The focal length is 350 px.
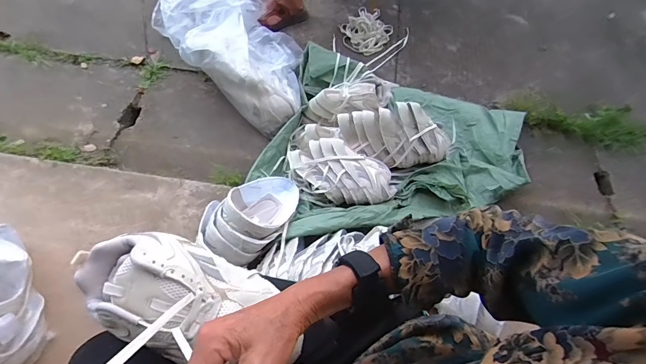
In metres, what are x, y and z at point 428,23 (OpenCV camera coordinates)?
(0.338, -0.507, 1.108)

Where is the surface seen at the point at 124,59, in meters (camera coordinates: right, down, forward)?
(-0.679, -0.417, 1.181)

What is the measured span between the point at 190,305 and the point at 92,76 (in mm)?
1105

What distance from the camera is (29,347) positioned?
697mm

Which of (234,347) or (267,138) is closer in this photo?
(234,347)

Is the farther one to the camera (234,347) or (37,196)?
(37,196)

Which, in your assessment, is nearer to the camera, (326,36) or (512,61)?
(512,61)

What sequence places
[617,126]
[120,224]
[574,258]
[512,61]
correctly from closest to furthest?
[574,258]
[617,126]
[120,224]
[512,61]

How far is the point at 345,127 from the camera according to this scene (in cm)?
89.7

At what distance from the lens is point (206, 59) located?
1.011 m

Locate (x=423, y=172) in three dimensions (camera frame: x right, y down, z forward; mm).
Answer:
(258, -26, 892)

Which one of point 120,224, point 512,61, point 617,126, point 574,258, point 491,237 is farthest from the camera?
point 512,61

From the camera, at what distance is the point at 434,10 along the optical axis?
3.595 feet

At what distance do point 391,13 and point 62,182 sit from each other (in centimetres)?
111.2

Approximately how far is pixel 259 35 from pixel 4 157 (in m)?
0.801

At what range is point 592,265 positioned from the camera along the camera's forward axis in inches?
9.24

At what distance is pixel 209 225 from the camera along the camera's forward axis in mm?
763

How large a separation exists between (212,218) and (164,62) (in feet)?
2.291

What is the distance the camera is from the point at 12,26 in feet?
4.120

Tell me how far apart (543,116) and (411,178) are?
1.086 ft

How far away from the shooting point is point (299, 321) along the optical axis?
27.8 cm

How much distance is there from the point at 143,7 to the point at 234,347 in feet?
4.753

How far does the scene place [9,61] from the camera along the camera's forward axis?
116.5cm
